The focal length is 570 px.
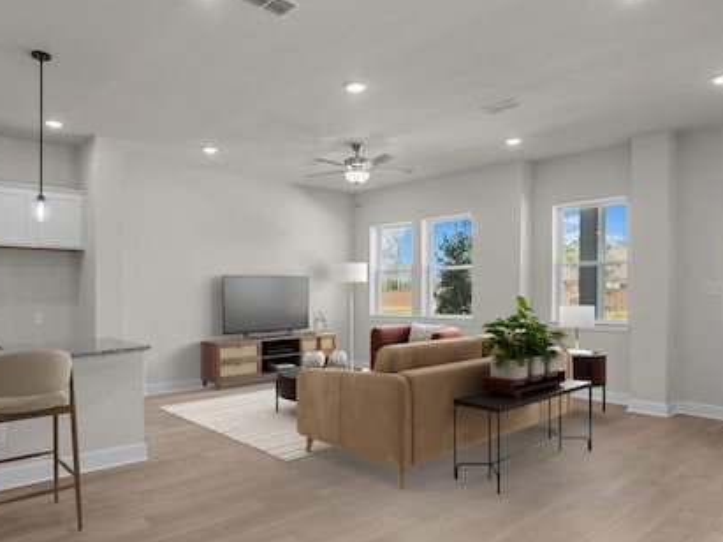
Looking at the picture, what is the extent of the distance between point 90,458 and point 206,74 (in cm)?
286

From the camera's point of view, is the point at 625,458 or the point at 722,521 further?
the point at 625,458

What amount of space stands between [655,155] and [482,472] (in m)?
3.79

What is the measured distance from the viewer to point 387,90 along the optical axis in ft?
14.8

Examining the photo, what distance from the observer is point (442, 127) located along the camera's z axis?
561 centimetres

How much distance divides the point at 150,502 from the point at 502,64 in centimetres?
368

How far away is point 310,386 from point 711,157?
4465 millimetres

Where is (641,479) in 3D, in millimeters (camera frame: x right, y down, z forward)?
(1837, 1382, 3954)

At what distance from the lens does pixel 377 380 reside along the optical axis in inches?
149

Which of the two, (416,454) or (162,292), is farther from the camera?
(162,292)

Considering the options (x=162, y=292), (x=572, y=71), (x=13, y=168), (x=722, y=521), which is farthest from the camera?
(x=162, y=292)

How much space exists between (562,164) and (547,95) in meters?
2.41

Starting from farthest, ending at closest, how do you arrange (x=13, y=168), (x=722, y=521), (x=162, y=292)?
(x=162, y=292) → (x=13, y=168) → (x=722, y=521)

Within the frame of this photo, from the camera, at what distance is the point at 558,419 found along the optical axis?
5201mm

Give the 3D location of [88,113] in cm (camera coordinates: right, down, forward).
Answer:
(-242, -140, 489)

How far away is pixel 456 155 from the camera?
22.3 feet

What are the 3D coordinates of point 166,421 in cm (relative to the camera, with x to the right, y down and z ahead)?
(-187, 144, 532)

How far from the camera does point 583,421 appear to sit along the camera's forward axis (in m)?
5.57

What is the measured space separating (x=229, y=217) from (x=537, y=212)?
3918 mm

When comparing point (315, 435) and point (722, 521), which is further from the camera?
point (315, 435)

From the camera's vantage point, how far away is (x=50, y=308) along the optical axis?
5766mm

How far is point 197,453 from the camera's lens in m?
4.34

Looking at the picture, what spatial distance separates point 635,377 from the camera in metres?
6.09
